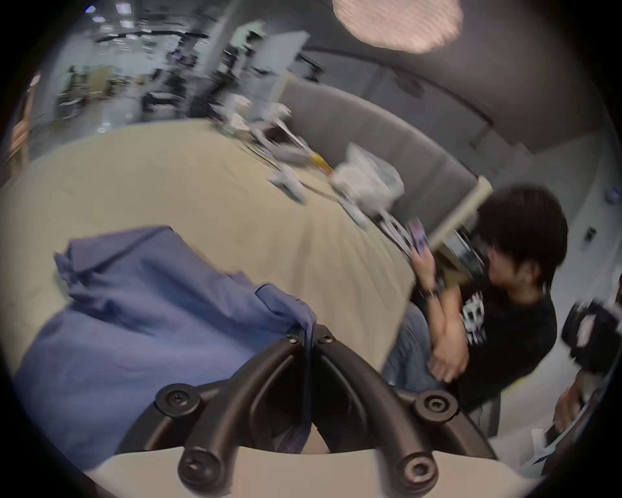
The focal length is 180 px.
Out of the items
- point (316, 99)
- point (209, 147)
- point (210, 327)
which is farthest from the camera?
point (316, 99)

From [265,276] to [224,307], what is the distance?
11.2 cm

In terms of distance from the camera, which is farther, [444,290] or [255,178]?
[444,290]

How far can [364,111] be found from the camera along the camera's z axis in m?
0.598

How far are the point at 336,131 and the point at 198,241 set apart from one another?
0.735m

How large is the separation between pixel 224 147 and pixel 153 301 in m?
0.567

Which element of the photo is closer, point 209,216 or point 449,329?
point 209,216

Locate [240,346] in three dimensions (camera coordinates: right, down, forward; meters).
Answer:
(-0.064, 0.088, 0.144)

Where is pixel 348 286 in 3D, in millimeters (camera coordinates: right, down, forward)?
(65, 65, 319)

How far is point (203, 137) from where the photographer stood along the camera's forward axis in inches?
20.23

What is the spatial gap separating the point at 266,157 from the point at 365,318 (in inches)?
22.77

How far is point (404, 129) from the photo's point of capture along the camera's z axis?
54.3 cm

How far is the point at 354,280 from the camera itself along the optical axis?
338 millimetres

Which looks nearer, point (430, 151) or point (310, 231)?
point (310, 231)

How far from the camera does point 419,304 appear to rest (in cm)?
43.9

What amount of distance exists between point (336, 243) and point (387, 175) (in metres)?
0.396

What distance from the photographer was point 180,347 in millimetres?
121

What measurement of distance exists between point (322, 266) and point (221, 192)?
0.258m

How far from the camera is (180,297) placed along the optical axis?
0.149 metres

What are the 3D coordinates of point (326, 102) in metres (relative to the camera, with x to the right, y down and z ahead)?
(0.069, -0.679, 0.672)

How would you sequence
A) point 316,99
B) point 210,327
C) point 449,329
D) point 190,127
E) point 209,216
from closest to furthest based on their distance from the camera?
point 210,327
point 209,216
point 449,329
point 190,127
point 316,99

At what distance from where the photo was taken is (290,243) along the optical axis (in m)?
0.333

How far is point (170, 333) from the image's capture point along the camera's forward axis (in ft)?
0.414
